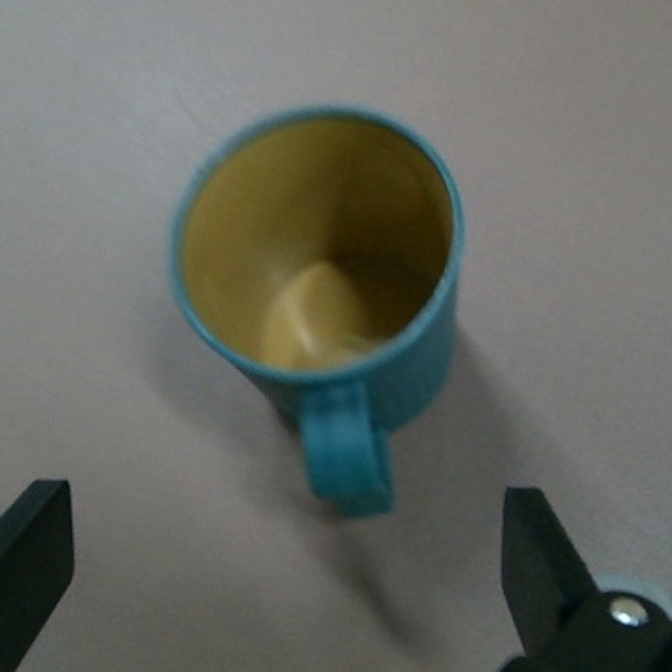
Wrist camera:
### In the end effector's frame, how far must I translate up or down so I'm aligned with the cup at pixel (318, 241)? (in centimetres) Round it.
It's 5 cm up.

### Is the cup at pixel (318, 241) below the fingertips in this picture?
No.

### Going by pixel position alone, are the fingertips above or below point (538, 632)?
The fingertips appear above point (538, 632) in the image.

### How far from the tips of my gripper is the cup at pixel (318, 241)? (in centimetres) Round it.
Approximately 13 cm.

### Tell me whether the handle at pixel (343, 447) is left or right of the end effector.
Hmm, right.

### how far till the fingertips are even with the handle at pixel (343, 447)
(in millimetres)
Estimated 17 mm.

